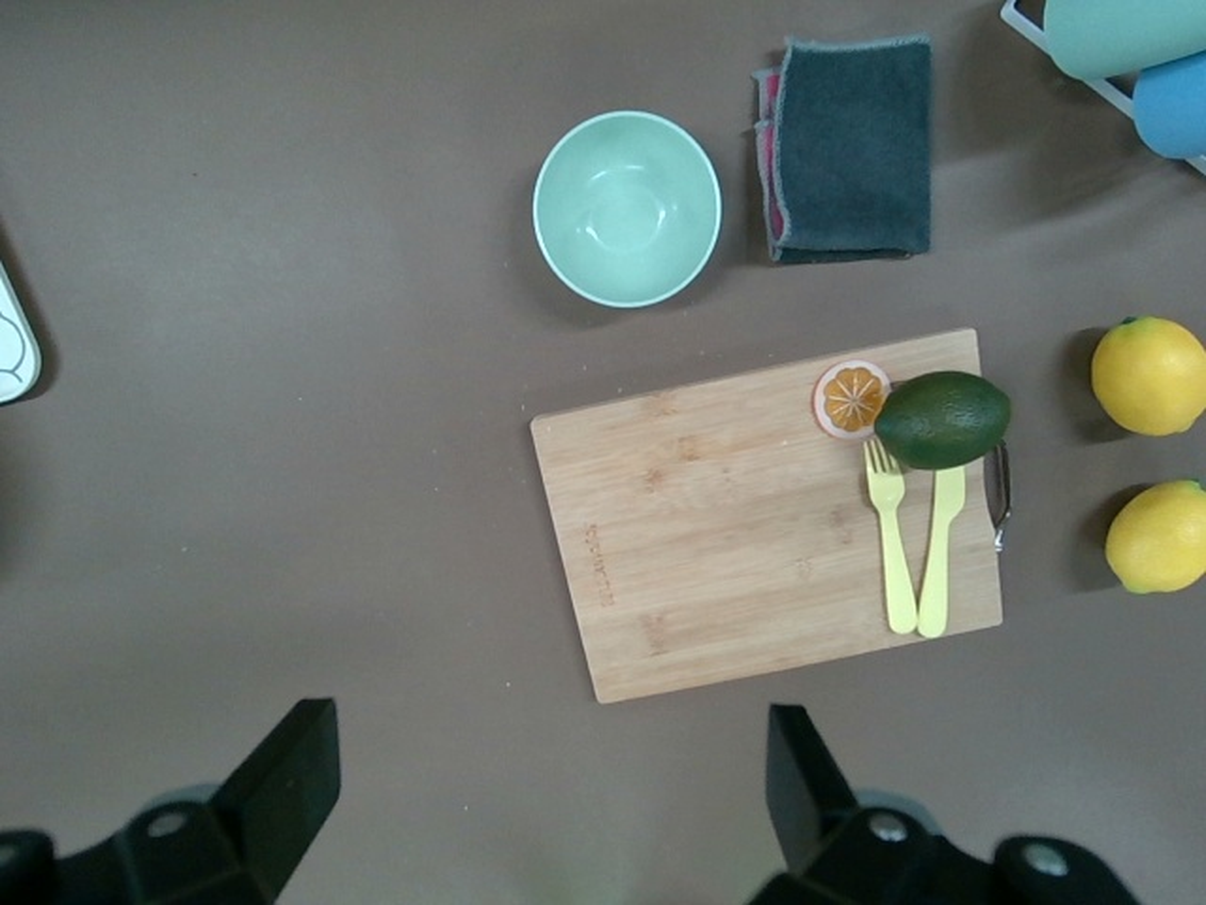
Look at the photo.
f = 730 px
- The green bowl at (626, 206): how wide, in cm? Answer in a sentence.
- The real width of the green bowl at (626, 206) is roughly 12.0 centimetres.
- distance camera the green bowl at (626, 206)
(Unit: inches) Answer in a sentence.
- The green bowl at (626, 206) appears at a camera distance of 19.8 inches.
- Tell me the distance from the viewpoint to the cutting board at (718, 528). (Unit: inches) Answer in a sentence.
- The camera is separated from the cutting board at (718, 528) by 21.8 inches.
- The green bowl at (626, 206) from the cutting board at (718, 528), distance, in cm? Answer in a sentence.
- Between the green bowl at (626, 206) and the cutting board at (718, 528), the distance is 24.4 centimetres.
